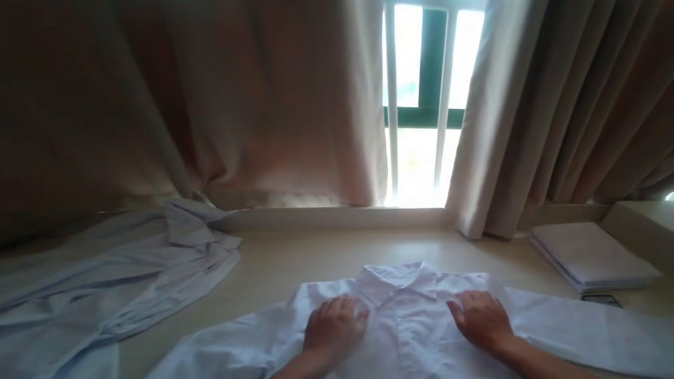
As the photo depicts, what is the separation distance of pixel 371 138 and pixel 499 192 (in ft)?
1.210

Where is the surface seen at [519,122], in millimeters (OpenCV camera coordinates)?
(372, -195, 503)

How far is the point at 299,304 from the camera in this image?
52.7 cm

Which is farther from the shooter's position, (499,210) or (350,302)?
(499,210)

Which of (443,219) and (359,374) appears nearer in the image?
(359,374)

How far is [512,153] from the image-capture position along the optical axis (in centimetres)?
53.5

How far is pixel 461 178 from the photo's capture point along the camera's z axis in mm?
648

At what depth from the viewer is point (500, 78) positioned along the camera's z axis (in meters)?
0.503

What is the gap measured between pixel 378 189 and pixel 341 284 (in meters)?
0.396

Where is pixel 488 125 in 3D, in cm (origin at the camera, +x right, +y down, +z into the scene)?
(32.5, -19.6, 55.0)

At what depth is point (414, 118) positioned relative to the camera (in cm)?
79.2

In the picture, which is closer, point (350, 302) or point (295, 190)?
point (350, 302)

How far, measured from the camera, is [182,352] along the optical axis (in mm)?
491

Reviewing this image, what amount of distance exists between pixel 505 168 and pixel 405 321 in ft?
1.627

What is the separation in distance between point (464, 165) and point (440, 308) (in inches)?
17.97

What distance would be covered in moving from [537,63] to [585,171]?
1.484 feet

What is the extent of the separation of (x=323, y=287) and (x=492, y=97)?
648mm

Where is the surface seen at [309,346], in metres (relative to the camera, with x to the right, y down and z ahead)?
(-0.046, 0.309, 0.381)

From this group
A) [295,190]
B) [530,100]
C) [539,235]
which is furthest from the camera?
[295,190]

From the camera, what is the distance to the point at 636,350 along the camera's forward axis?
0.877 feet

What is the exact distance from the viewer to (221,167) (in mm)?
837

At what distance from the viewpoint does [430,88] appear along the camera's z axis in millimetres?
698

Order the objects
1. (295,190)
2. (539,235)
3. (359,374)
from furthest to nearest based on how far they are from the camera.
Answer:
(295,190), (539,235), (359,374)
